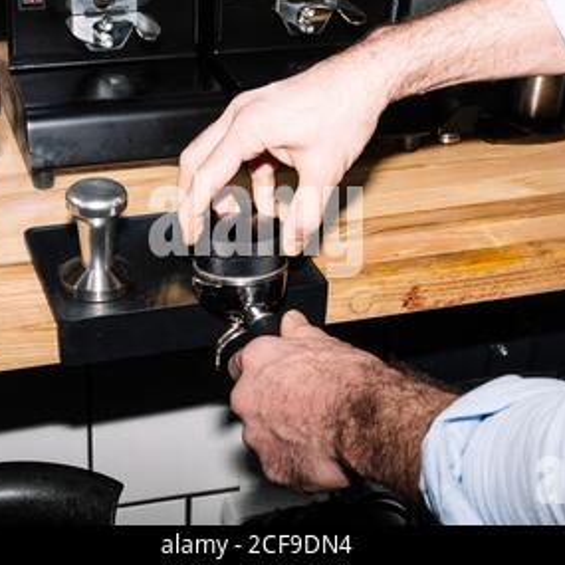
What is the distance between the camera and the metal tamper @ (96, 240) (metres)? 1.258 m
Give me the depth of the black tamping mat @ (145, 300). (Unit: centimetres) 127.6 cm
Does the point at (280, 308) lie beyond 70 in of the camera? no
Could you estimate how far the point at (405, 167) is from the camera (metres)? 1.476 m
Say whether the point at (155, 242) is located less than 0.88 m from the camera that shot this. no
